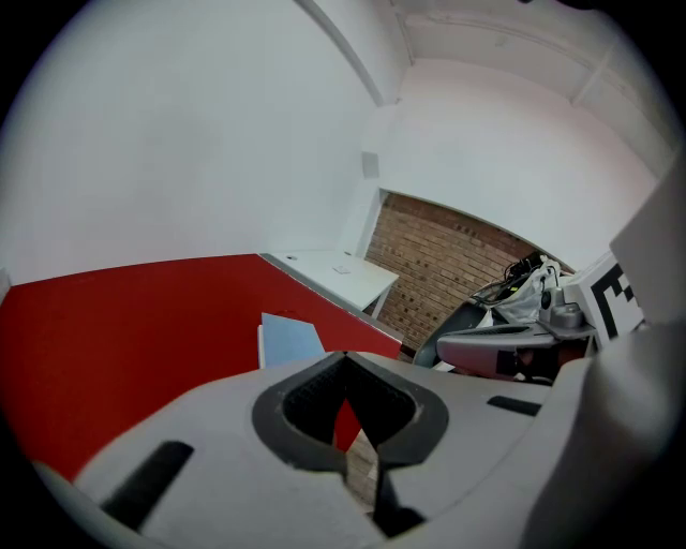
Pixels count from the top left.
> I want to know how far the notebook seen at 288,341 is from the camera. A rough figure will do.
~13 inches
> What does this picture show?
It shows a fisheye view past a gripper towards a red surface holding a flat, light blue item, in a room with white walls and some exposed brick.
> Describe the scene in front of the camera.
A pale gripper with dark jaws fills the bottom of the view, above a bright red surface with a light blue, flat object on it. Behind it are a white table, tall white walls and a section of brick wall. On the right is a cluttered area with cables, grey equipment and a black-and-white marker.
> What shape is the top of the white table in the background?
Rectangular
